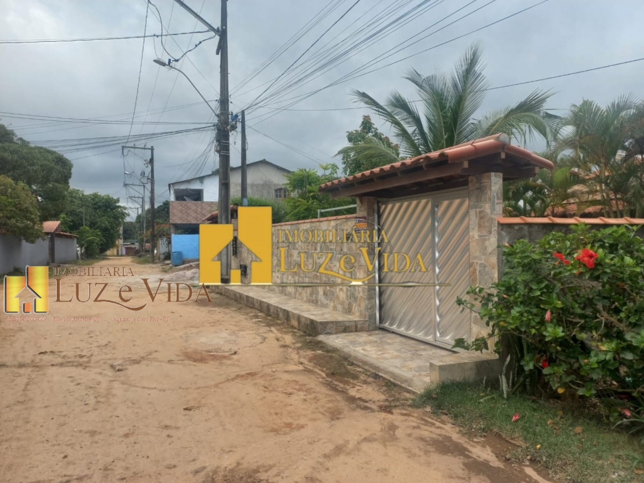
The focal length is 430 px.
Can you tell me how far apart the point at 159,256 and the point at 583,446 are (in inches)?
1417

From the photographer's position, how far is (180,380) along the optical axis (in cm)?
532

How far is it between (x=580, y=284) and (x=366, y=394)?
2.52 meters

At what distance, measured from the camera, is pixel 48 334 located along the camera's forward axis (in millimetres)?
7867

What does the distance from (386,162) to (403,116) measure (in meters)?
1.31

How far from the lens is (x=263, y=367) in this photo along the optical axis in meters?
6.00

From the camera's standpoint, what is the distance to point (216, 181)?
38562 millimetres

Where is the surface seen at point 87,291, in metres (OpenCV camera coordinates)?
(-7.88, 1.67, 14.41)

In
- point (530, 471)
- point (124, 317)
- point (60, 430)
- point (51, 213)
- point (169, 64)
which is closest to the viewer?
point (530, 471)

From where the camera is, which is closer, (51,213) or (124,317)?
(124,317)

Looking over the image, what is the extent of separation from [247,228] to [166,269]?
14429 mm

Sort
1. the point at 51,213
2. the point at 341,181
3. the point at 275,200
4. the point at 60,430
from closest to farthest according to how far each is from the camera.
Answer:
the point at 60,430 < the point at 341,181 < the point at 51,213 < the point at 275,200

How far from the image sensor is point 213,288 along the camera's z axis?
604 inches

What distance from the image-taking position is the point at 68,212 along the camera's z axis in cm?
4506

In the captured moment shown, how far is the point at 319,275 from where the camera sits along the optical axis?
9664 millimetres

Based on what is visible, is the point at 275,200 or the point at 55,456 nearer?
the point at 55,456

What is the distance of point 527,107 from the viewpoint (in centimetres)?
944

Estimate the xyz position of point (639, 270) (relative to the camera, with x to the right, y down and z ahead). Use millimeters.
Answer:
(2501, 226, 3373)

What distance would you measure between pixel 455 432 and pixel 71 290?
48.4ft

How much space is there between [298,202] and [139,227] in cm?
5645

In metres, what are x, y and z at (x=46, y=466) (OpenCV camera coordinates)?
(-2.04, 1.67, 3.18)

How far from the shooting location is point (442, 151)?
5.04m

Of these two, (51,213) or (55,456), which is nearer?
(55,456)
